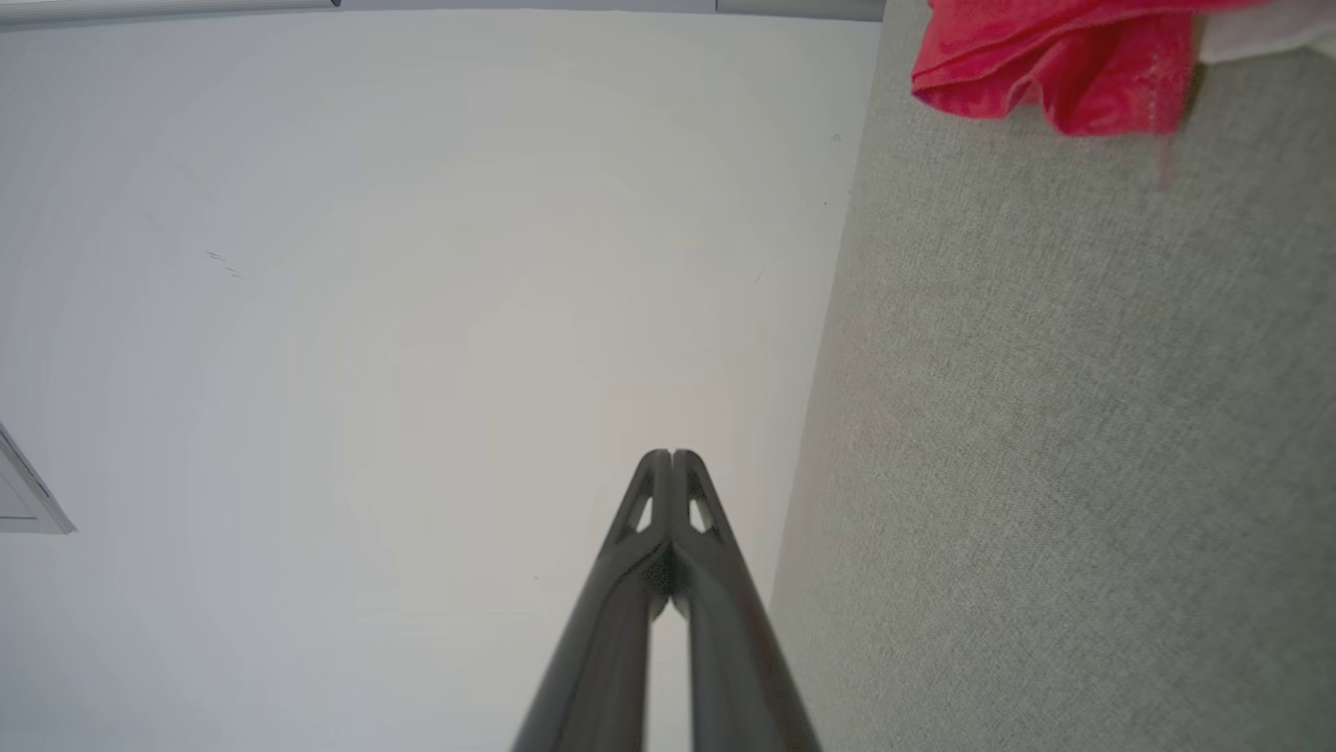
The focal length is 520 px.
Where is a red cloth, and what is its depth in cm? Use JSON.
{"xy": [1082, 55], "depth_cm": 12.4}
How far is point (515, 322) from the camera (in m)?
0.587
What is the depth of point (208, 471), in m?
0.638
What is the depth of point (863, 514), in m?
0.293
